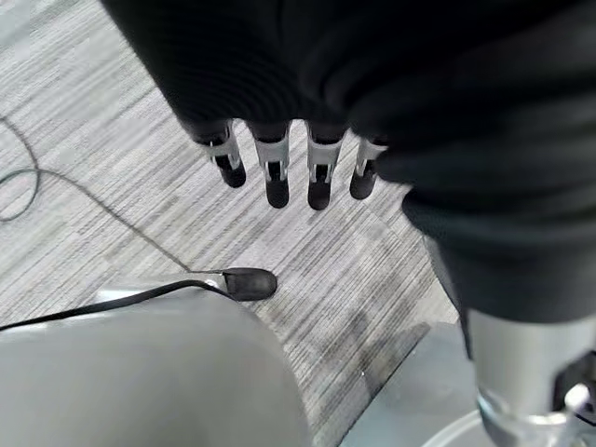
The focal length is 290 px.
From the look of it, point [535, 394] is 73 mm from the camera.
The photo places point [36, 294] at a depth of 481 mm.
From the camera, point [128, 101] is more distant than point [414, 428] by 139 mm.
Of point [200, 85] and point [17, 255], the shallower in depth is point [200, 85].
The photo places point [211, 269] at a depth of 533 mm.
